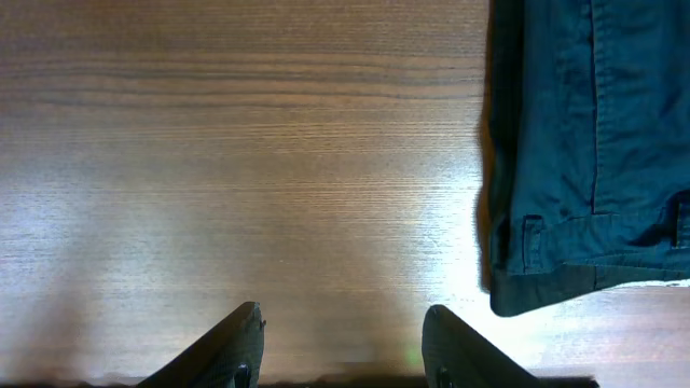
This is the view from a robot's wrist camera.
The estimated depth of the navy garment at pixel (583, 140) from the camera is 24.4 cm.
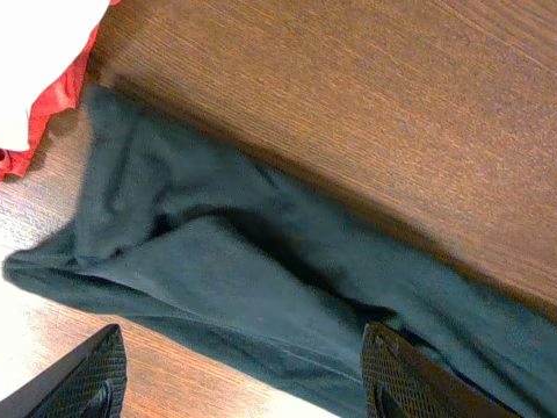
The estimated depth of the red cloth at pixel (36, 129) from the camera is 27.1 cm.
